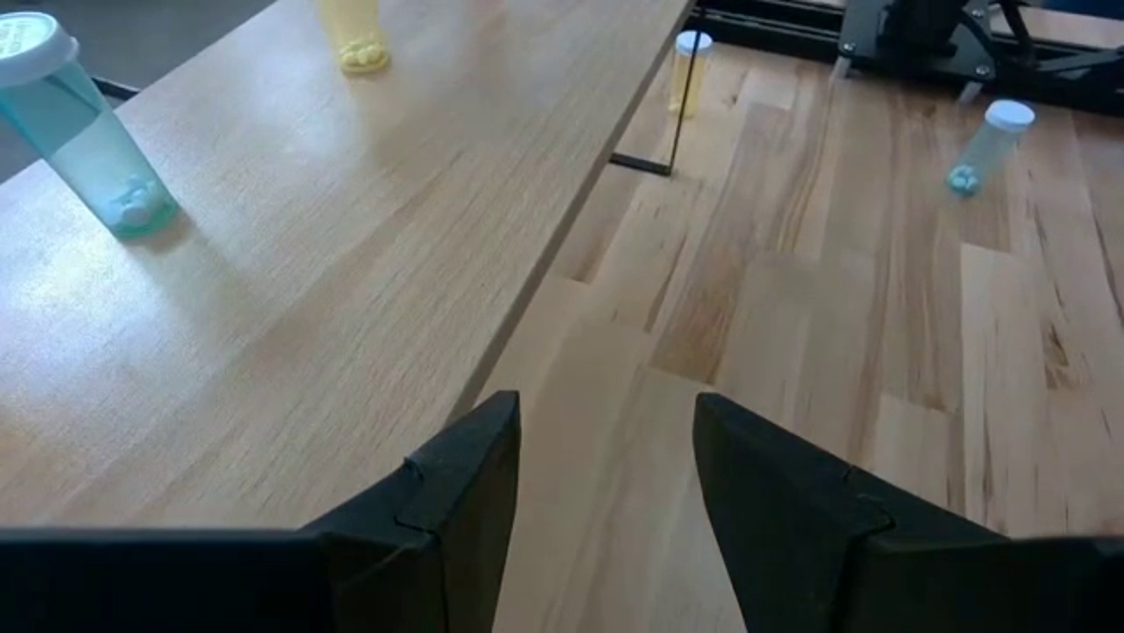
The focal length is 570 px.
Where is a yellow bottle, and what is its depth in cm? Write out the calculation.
Location: (348, 41)
Endpoints: (330, 39), (380, 28)
Apparent size = √((380 − 330)² + (39 − 28)²) = 51 px
Real size ≈ 2.2 cm
Depth = focal length × real size ÷ apparent size = 570 × 2.2 ÷ 51 = 24.6 cm
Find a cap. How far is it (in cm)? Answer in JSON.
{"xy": [1008, 115], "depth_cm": 37.5}
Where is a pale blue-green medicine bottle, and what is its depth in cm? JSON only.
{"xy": [57, 108], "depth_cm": 15.9}
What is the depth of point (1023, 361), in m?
0.332
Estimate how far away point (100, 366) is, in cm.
16.1
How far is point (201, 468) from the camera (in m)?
0.144
